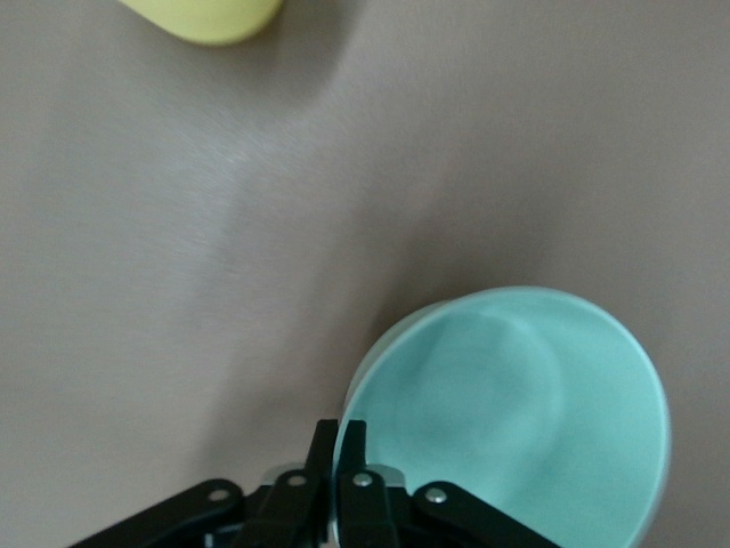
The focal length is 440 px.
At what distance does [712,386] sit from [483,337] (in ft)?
0.35

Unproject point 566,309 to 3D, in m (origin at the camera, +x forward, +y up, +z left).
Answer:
(0.153, -0.011, -0.069)

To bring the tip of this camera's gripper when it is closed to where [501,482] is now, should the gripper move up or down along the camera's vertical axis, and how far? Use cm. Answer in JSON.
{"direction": "down", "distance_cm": 2.4}

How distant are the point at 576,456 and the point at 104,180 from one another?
0.662ft

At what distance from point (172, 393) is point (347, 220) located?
9.3cm

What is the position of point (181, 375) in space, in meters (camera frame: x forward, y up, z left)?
(0.167, -0.036, 0.071)

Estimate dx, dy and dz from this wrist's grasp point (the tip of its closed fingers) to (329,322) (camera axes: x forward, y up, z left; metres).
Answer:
(0.004, 0.046, 0.005)

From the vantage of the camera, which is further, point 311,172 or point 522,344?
point 522,344

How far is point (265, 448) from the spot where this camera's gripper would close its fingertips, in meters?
0.03

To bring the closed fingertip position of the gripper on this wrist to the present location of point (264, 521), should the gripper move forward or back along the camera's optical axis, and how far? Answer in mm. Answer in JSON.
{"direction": "back", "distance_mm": 70}

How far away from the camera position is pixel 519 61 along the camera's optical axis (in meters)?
0.16

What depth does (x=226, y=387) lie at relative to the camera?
170mm

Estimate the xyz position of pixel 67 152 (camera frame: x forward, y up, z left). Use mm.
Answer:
(148, 43, 102)

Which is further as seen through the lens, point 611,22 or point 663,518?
point 663,518

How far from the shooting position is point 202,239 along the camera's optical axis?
0.16 m

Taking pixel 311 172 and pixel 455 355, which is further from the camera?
pixel 455 355

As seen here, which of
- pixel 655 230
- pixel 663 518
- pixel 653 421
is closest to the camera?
pixel 653 421

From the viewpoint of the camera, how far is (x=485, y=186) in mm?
164

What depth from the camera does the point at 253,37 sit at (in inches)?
5.84

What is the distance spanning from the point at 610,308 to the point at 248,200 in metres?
0.15

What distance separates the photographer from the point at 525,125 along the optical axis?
0.16 meters

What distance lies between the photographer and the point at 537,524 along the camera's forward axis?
0.562ft

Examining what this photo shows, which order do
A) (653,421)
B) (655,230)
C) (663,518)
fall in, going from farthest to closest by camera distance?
(663,518) > (655,230) > (653,421)

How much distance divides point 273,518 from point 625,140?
0.564ft

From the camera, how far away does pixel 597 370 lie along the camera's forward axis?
6.46 inches

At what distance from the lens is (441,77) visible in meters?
0.15

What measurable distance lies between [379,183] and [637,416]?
4.88 inches
